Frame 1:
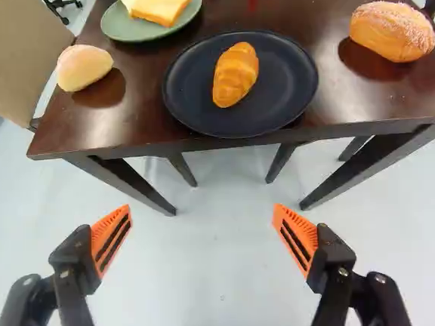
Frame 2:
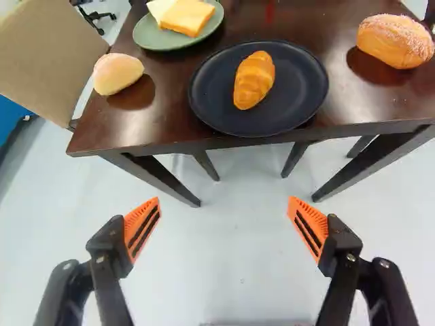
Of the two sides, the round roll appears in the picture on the left.
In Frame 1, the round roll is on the left.
